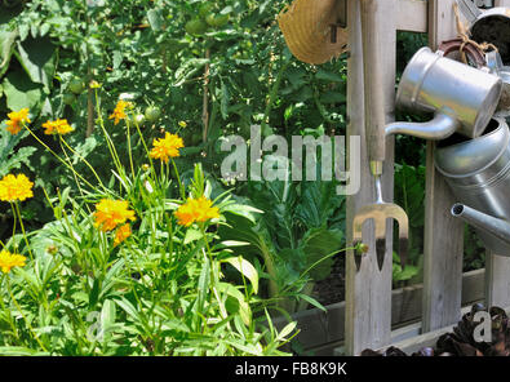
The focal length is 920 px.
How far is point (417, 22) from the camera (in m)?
1.180
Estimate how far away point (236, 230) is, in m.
1.199
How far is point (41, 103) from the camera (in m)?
1.658
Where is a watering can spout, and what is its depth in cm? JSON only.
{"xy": [425, 127], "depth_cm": 110.9}
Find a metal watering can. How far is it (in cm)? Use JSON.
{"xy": [501, 191], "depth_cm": 114.3}
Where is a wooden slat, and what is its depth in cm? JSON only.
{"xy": [400, 306], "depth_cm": 135.7}
